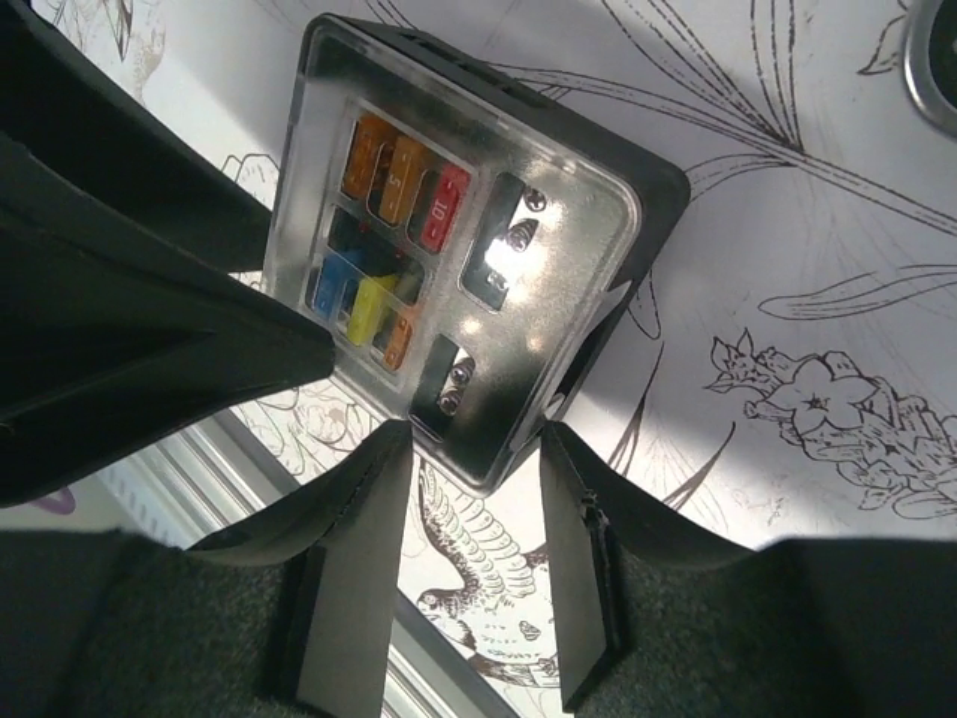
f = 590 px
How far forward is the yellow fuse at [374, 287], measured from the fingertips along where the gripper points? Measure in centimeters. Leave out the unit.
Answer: 2.4
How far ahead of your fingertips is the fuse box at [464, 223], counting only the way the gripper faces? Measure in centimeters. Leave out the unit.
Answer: 2.0
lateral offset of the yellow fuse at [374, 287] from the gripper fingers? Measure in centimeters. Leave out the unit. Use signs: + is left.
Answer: 2.1
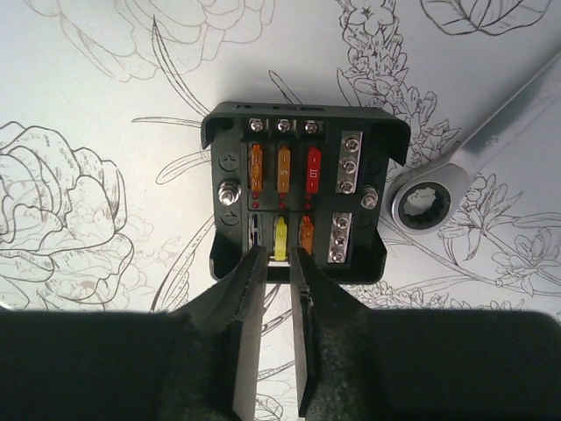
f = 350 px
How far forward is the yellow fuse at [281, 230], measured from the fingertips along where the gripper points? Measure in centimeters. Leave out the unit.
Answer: 1.8
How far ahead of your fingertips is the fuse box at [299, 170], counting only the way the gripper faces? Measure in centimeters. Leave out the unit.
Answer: 3.4
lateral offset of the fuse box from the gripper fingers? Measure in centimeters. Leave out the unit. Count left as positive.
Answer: -1.3
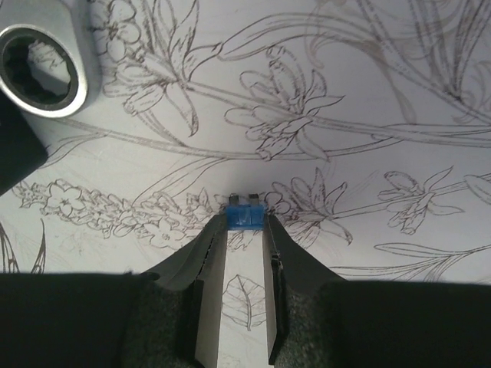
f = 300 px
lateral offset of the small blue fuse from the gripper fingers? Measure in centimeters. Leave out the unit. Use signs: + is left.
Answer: -0.3
